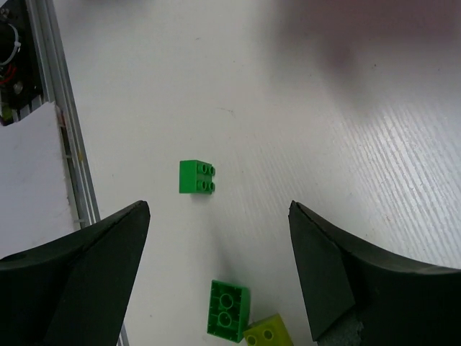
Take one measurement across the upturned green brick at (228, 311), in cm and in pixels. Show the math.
Physical span ≈ 3.6 cm
Endpoints: (209, 310), (248, 313)
Apparent span = √((248 - 209)² + (313 - 310)²) = 39 px
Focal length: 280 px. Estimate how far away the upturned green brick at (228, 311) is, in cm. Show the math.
Distance = focal length · physical span / apparent span = 280 · 3.6 / 39 = 25.8 cm
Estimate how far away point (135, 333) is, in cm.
31.3
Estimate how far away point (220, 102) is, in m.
0.297
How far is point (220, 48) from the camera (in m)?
0.304
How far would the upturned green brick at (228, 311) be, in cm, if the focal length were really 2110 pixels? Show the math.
Distance = focal length · physical span / apparent span = 2110 · 3.6 / 39 = 194.8 cm
